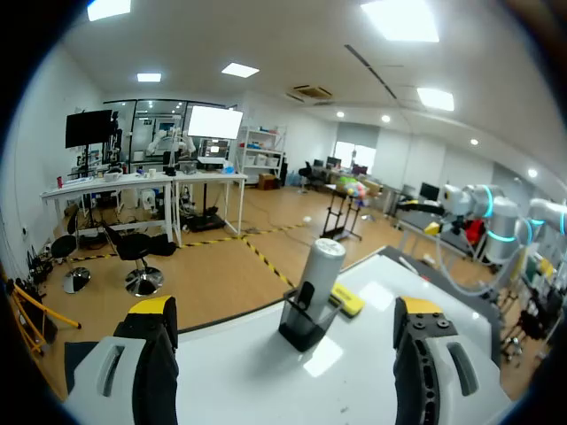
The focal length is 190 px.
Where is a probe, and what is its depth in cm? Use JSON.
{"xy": [320, 272], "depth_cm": 23.7}
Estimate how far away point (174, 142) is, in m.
2.176
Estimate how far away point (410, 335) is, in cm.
6.0
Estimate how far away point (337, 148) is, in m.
5.446
